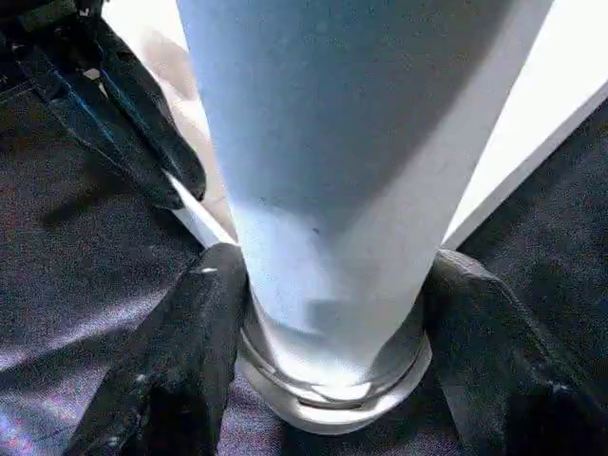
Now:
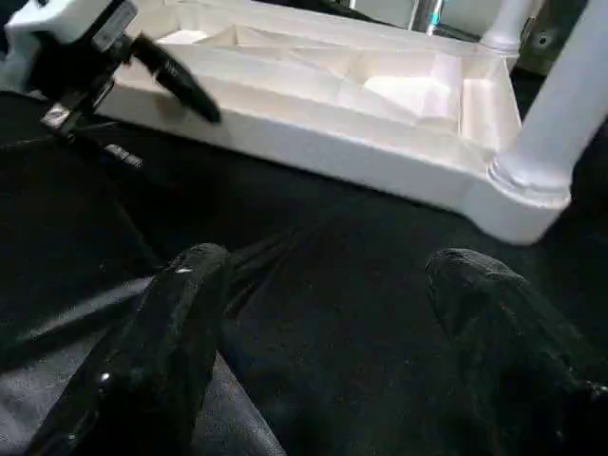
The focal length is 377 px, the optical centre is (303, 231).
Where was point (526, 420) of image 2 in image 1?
on the gripper
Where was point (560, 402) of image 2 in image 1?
on the gripper
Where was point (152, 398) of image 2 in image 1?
on the gripper
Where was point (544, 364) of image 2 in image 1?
on the gripper
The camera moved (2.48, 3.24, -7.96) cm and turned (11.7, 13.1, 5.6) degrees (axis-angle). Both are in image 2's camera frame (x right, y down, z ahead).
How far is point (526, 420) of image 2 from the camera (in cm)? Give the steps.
Same point in image 1: it moves with the camera, so can't triangulate
Depth by eye ≈ 6.8 cm
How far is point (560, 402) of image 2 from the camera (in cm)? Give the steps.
Same point in image 1: it moves with the camera, so can't triangulate
Depth by eye ≈ 6.1 cm
